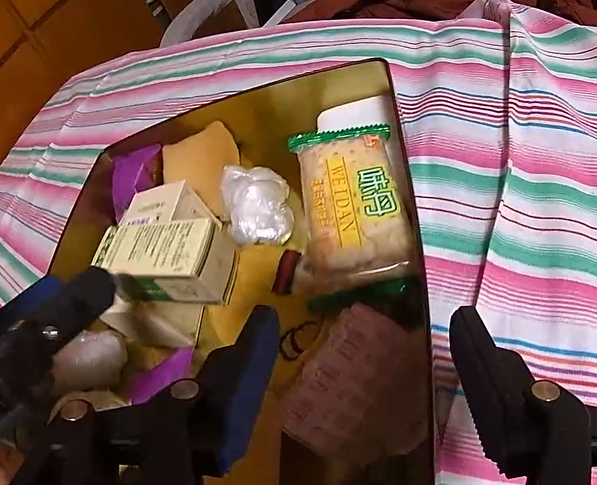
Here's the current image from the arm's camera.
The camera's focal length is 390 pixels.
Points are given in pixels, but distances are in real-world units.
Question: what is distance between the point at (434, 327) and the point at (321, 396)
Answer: 6.7 cm.

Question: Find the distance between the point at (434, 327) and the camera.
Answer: 17.1 cm.

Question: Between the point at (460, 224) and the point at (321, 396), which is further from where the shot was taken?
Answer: The point at (460, 224).

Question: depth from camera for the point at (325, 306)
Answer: 16.3 cm.

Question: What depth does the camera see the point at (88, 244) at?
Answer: 28.0 cm.

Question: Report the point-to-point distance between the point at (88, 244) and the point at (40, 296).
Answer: 15.0 cm.

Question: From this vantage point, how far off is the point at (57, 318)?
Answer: 12.4 cm.

